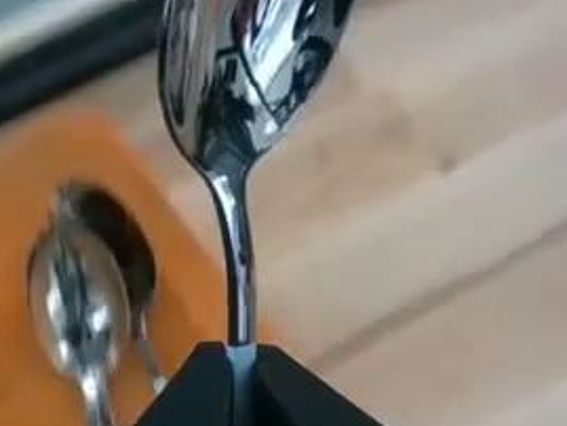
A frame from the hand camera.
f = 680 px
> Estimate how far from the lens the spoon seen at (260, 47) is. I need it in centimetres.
9.9 centimetres or so.
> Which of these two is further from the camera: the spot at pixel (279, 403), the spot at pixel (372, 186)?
The spot at pixel (372, 186) is deeper.
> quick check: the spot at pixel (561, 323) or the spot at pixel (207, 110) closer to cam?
It looks like the spot at pixel (207, 110) is nearer.
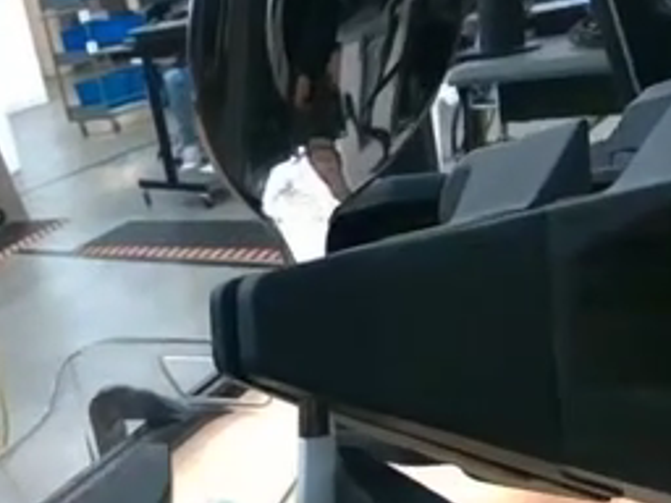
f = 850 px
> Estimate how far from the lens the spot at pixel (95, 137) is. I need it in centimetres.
604.8 centimetres or so.
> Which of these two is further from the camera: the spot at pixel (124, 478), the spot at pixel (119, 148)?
The spot at pixel (119, 148) is deeper.
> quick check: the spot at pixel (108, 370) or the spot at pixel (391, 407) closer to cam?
It looks like the spot at pixel (391, 407) is nearer.
